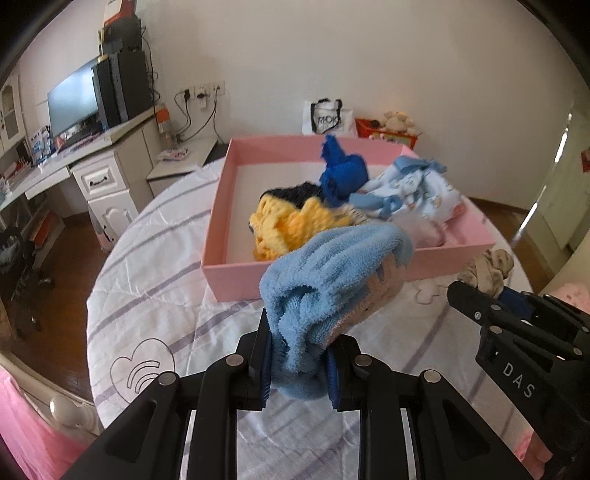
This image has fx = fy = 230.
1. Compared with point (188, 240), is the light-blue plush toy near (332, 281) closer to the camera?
yes
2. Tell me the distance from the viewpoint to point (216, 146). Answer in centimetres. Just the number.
125.0
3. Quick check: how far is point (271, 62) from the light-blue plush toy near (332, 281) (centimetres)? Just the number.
141.8
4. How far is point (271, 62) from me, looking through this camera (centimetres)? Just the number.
93.6
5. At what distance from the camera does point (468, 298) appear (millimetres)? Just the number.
121
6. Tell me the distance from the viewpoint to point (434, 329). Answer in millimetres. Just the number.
187
